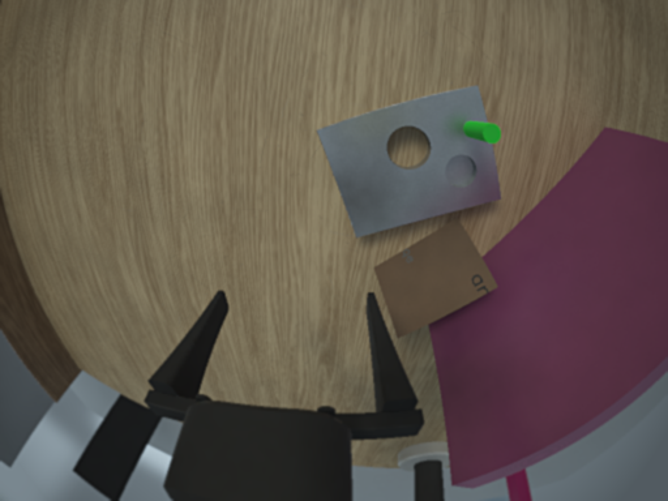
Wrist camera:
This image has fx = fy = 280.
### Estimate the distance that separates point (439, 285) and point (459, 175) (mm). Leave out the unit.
65

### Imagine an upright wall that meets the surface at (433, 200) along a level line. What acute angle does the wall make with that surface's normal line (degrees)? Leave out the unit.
0

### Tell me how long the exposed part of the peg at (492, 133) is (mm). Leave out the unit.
29

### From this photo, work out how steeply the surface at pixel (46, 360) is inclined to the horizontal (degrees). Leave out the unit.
90

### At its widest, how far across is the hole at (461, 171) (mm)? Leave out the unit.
19

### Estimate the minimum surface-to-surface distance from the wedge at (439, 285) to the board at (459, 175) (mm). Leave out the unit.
8

